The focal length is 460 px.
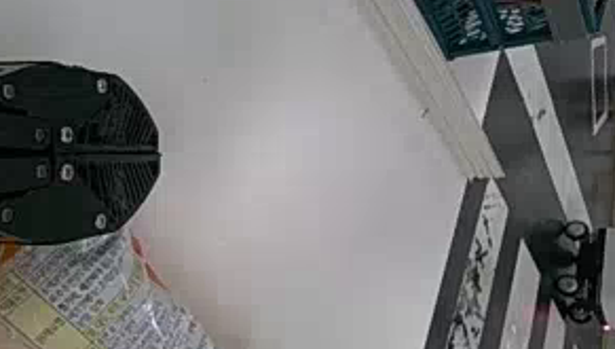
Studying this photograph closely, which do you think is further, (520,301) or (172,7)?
(520,301)

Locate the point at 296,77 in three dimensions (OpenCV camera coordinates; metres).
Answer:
(-0.009, -0.076, 0.353)

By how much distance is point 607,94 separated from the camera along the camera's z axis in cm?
611.2

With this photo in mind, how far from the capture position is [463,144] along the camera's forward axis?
1.817 ft

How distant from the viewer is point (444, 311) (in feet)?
7.48

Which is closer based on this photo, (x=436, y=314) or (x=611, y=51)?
(x=436, y=314)

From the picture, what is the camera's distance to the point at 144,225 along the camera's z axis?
25.8 centimetres

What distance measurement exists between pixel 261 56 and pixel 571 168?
478.8 centimetres

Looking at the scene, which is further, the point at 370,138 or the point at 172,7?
the point at 370,138

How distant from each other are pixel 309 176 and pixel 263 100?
75 mm

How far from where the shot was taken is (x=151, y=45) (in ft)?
0.85

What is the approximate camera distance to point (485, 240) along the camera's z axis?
2.70 meters

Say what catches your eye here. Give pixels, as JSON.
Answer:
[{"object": "bag", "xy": [121, 322]}]

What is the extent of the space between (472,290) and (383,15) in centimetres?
240.6

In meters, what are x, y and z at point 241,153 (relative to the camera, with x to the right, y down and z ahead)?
(-0.045, -0.015, 0.311)

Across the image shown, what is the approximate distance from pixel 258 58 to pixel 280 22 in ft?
0.12

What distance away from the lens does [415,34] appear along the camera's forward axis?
0.44 meters

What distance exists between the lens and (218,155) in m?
0.30
